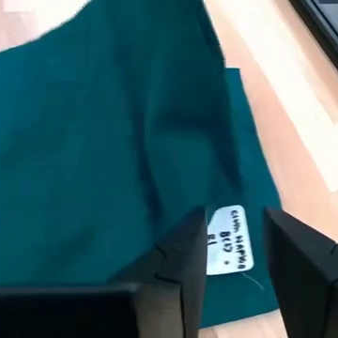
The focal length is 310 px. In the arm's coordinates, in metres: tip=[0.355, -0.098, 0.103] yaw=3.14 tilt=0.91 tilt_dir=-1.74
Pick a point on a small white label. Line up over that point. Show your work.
Small white label: pixel (225, 241)
Where the gripper would land: (188, 279)
Offset right in the image ≈ 0.027 m
Offset up in the image ≈ 0.027 m
Image right, in the arm's axes = (cos(yaw), sin(yaw)) = (cos(3.14), sin(3.14)) = (-1.000, 0.002)
Image up, in the arm's axes = (-sin(yaw), cos(yaw)) = (-0.002, -1.000)
Move = offset right × image right + offset up × image up = 0.027 × (-1.000, 0.002) + 0.027 × (-0.002, -1.000) = (-0.027, -0.027) m
New position = tip + move = (0.355, -0.098) + (-0.027, -0.027) = (0.328, -0.125) m
Length of the move = √((-0.027)² + (-0.027)²) = 0.038 m
Lined up before the move (within 0.02 m)? 0.038 ≥ 0.02, so no
